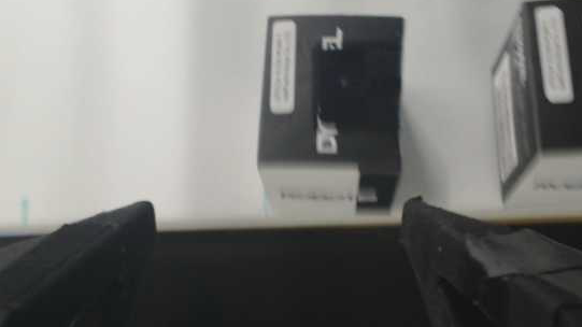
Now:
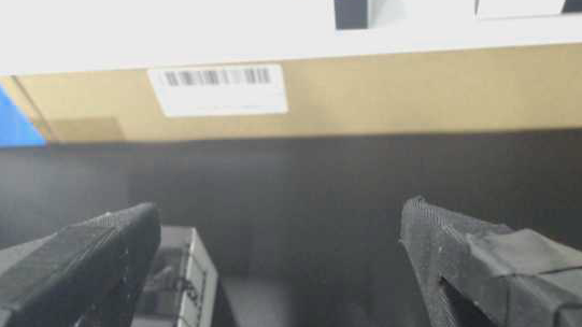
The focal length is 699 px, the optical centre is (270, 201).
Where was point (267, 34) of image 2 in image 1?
[282, 216]
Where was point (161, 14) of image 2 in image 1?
[167, 192]
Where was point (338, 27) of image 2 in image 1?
[359, 214]
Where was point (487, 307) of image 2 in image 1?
on the gripper
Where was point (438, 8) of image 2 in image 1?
[464, 190]
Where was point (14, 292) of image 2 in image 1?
on the gripper
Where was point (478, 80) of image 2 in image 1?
hidden
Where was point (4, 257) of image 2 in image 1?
on the gripper
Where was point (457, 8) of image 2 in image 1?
[484, 191]
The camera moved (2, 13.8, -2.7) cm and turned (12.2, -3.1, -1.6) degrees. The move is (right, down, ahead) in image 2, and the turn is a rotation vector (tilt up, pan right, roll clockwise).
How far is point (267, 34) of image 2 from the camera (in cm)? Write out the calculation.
In image 1: (282, 216)
Lens distortion: small
With the camera's turn undone = (282, 216) rotated by (-12.2, 3.1, 1.6) degrees = (318, 369)
Disparity in y = 369 - 34 = 335 px
Pixels from centre = 369 - 201 = 168 px
Depth = (focal length * move down - pixels from centre * move ahead) / disparity = (699 * 13.8 - 168 * (-2.7)) / 335 = (9646.2 - (-453.6)) / 335 = 10099.8 / 335 = 30.1 cm
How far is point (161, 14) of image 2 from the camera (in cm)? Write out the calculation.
In image 1: (167, 192)
Lens distortion: small
With the camera's turn undone = (167, 192) rotated by (-12.2, 3.1, 1.6) degrees = (202, 340)
Disparity in y = 340 - 14 = 326 px
Pixels from centre = 340 - 201 = 139 px
Depth = (focal length * move down - pixels from centre * move ahead) / disparity = (699 * 13.8 - 139 * (-2.7)) / 326 = (9646.2 - (-375.3)) / 326 = 10021.5 / 326 = 30.7 cm
